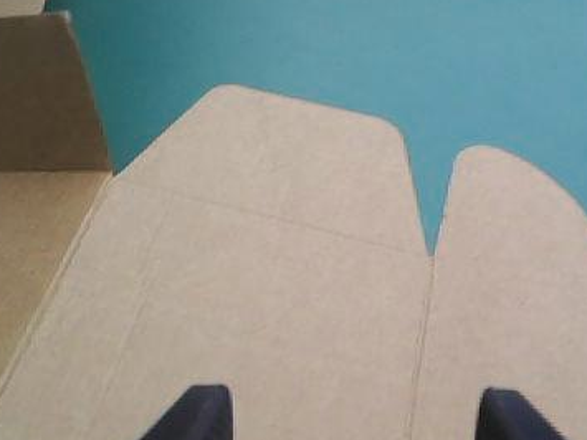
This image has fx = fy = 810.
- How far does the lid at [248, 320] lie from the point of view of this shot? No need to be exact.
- roughly 43 cm
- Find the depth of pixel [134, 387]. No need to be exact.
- roughly 40 cm
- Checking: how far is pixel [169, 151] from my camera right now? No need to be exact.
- roughly 50 cm
